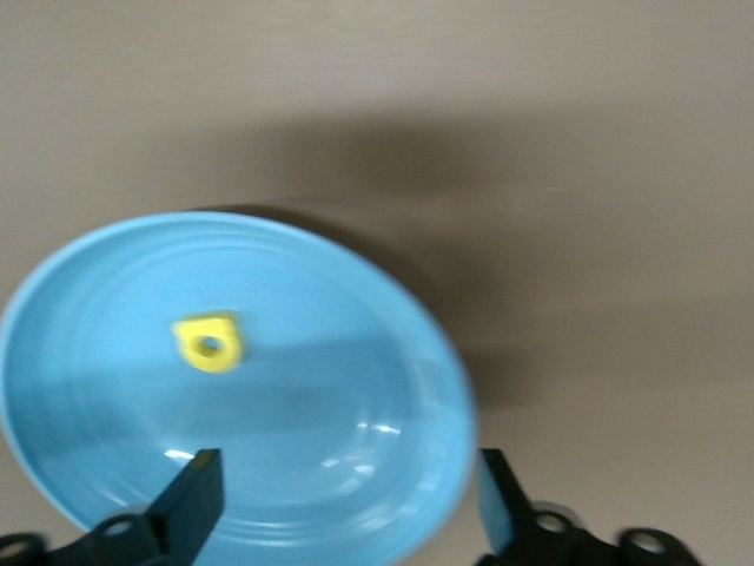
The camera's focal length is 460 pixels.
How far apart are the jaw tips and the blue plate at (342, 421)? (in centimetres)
4.9 centimetres
